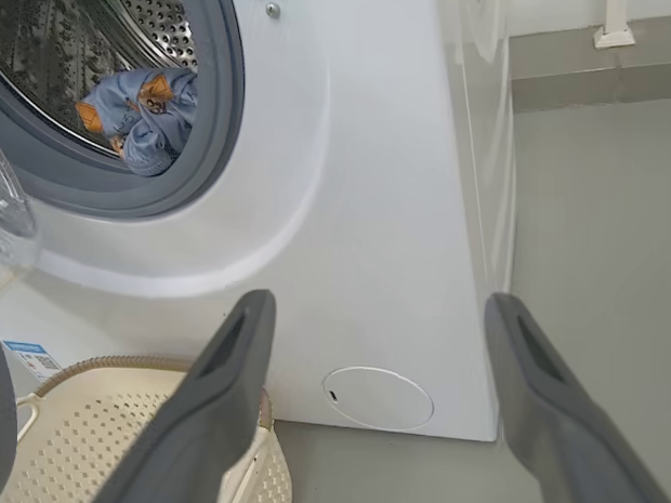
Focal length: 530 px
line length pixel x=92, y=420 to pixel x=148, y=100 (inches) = 13.3
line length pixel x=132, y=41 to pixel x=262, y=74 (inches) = 16.6
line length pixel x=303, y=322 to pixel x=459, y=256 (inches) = 5.8
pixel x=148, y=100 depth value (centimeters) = 44.3
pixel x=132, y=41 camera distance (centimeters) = 65.4
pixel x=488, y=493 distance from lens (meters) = 0.448
